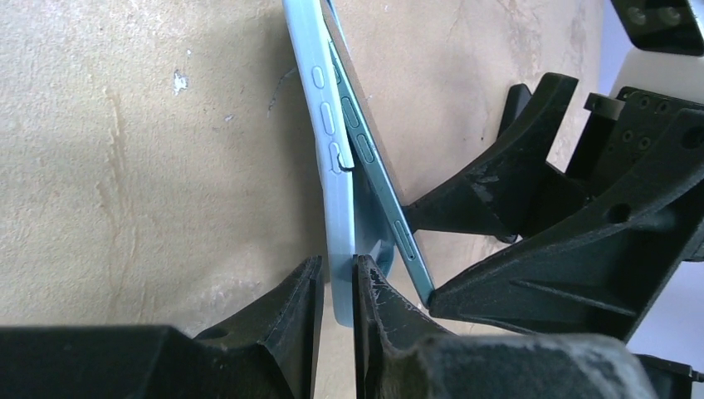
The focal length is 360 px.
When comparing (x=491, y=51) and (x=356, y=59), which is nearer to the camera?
(x=356, y=59)

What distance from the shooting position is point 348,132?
135 mm

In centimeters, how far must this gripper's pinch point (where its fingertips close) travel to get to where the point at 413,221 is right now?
6.8

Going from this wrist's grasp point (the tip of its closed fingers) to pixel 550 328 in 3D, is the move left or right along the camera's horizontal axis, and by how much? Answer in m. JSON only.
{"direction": "right", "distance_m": 0.093}

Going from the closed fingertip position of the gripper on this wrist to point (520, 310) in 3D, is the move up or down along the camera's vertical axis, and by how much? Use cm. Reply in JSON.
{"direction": "down", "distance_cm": 2.2}

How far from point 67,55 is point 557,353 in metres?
0.150

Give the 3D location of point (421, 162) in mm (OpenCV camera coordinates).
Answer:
(45, -29, 254)

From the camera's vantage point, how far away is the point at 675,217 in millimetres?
128

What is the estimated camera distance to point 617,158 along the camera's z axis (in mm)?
162

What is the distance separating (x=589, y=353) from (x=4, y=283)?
0.147m

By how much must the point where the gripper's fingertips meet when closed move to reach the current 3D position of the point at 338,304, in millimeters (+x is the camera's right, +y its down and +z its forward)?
(0, 18, 4)

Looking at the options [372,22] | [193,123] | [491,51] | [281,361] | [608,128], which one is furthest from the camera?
[491,51]

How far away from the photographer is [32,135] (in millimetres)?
108

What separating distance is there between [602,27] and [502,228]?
1.991ft

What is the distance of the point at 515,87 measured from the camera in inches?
13.76

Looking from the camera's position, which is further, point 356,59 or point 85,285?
point 356,59

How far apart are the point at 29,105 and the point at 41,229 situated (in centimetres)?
3.8

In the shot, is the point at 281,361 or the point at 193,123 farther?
the point at 193,123

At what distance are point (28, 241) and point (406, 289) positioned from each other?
20.3cm

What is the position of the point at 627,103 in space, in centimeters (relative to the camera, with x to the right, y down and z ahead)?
(12.3, -4.5, 16.0)

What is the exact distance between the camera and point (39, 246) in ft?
0.362

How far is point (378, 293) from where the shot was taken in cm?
9.9

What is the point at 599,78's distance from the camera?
62.5 cm

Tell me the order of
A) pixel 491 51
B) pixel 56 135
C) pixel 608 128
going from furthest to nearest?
pixel 491 51 → pixel 608 128 → pixel 56 135

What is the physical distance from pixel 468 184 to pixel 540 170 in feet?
0.138

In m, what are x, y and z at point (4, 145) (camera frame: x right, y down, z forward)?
(-0.104, -0.017, 0.104)

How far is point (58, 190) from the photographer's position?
11.3 centimetres
